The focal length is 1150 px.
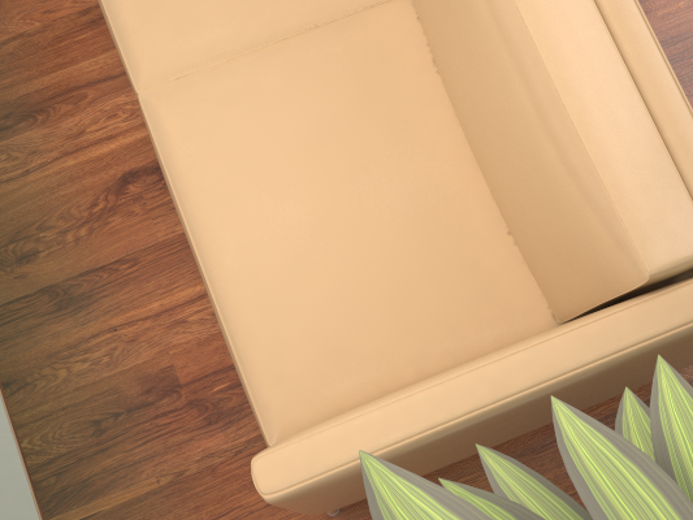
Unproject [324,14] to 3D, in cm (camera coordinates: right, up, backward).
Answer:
(-4, 50, -234)

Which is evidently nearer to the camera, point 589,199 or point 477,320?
point 589,199

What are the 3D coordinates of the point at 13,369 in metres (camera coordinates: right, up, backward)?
(-0.75, -0.25, -2.61)

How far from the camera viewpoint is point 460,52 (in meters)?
2.05

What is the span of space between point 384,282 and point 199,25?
65 cm

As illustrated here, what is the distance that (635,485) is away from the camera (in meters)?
0.72

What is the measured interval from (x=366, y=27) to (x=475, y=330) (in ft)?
2.15

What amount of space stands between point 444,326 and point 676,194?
0.56 m

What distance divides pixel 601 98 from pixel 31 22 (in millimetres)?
1587

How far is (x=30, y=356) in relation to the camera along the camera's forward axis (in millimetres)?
2613

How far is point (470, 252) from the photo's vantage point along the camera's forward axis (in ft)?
7.14

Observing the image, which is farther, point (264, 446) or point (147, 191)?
point (147, 191)

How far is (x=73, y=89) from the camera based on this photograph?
277cm

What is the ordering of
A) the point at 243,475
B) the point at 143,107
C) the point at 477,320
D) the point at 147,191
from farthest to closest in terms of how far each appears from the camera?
1. the point at 147,191
2. the point at 243,475
3. the point at 143,107
4. the point at 477,320

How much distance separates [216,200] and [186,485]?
0.68 m

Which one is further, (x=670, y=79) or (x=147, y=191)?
(x=147, y=191)

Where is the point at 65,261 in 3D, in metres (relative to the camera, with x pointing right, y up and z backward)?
(-0.64, 0.00, -2.66)

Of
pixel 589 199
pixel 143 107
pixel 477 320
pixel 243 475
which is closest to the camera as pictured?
pixel 589 199

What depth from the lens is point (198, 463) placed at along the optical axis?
8.28 feet

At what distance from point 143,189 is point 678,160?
1.34 meters

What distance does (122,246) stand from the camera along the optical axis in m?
2.66

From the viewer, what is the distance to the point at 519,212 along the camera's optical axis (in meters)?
2.05

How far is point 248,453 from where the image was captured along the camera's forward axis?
252 centimetres
